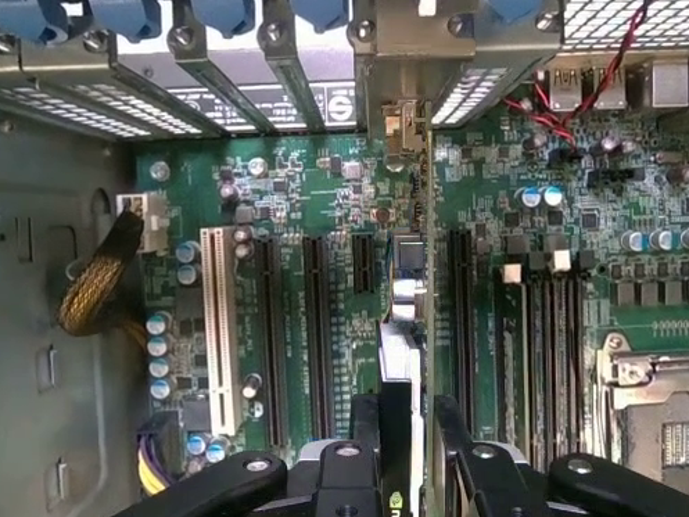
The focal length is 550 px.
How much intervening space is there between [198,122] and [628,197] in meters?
0.178

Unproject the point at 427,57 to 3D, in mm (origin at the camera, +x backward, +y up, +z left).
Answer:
(-125, 47, -19)

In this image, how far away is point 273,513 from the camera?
103 mm

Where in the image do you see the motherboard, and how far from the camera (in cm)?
(283, 183), 23.1 cm

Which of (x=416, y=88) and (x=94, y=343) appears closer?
(x=416, y=88)

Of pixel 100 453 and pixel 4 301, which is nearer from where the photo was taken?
pixel 4 301

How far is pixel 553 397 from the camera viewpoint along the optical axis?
0.768 ft

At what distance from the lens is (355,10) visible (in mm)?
120

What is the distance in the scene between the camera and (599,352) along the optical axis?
233 millimetres

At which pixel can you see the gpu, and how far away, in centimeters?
(401, 362), 15.1 centimeters

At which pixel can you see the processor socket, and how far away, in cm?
(678, 441), 23.5 cm

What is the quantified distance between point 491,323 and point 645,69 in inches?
4.59

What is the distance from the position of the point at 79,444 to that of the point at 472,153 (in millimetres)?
186

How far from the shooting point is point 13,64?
12.3 centimetres

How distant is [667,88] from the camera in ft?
0.647

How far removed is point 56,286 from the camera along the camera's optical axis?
18.6cm

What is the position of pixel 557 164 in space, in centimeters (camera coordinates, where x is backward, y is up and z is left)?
(-22.3, 3.9, -8.9)

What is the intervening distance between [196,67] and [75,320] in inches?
3.57

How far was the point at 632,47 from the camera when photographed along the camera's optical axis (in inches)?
7.38

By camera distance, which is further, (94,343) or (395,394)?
(94,343)
